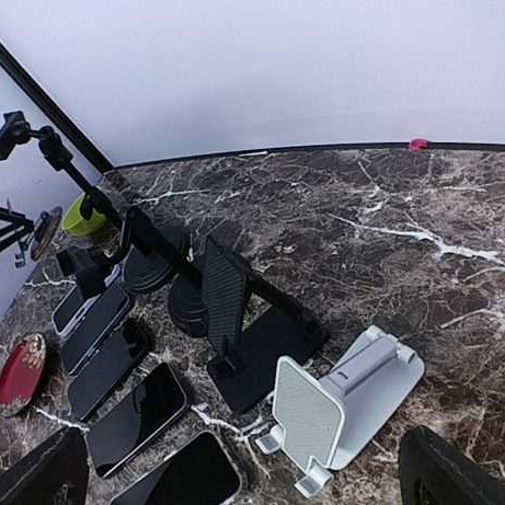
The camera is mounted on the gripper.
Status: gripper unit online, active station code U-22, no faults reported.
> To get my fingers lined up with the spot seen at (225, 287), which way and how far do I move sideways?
0.5 inches left, roughly.
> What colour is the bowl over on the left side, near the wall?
The bowl is a yellowish green.
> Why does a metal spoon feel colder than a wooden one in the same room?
Metal conducts heat away from your hand faster than wood does, so it feels colder.
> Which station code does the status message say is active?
Station code U-22
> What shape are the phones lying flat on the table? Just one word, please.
Rectangular
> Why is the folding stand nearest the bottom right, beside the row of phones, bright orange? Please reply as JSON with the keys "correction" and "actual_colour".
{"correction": "That stand isn't orange.", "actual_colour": "white"}
